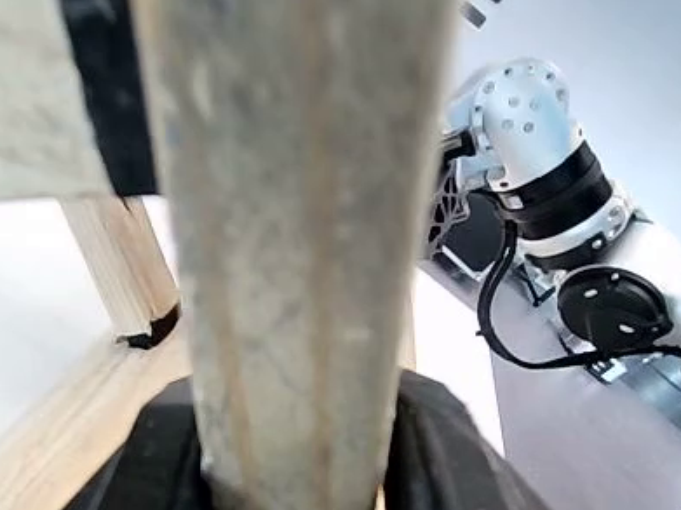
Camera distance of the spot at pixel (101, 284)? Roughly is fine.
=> 211mm.
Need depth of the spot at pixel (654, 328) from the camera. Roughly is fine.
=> 338mm.
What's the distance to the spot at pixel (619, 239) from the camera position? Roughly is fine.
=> 354mm.
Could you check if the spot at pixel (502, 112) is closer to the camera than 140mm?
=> No.
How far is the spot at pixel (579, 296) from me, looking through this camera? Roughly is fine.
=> 355mm.
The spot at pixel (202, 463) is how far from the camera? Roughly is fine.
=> 61mm.
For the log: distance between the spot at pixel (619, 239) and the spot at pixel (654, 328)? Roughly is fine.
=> 59mm.
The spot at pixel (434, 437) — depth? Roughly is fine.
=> 67mm.
